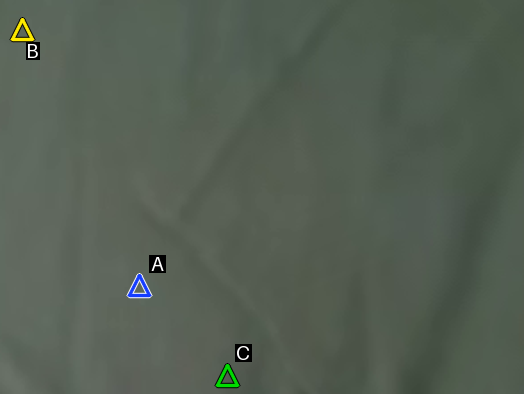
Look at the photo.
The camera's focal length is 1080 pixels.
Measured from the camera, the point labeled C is 32.5 centimeters away.
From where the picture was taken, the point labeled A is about 34.2 centimeters away.
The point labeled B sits 37.7 centimeters from the camera.
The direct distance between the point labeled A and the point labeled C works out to 4.2 centimeters.
